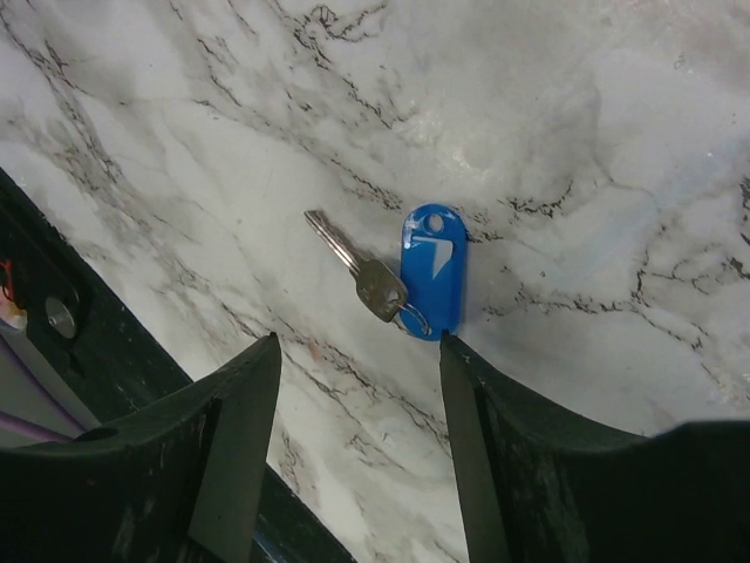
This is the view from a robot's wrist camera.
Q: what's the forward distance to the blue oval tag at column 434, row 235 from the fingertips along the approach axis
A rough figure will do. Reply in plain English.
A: The forward distance from the fingertips along the gripper's axis to the blue oval tag at column 434, row 235 is 3 cm.
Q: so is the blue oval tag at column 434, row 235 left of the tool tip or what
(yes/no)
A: No.
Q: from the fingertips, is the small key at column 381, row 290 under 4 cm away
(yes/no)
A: Yes.
